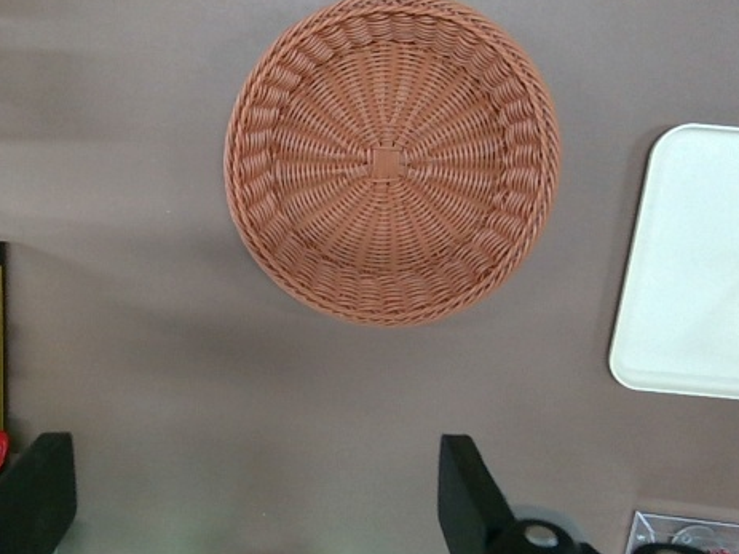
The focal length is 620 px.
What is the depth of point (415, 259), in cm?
60.2
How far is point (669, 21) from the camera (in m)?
0.55
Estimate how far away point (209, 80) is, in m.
0.59
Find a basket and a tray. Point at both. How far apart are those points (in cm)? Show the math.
Basket: pixel (273, 195), depth ≈ 59.5 cm
Tray: pixel (687, 269), depth ≈ 59.8 cm
Offset across the image ≈ 40.8 cm
Depth offset = 59.8 − 59.5 = 0.3 cm
Total distance = √(offset across the image² + depth offset²) = √(40.8² + 0.3²) = 40.8 cm
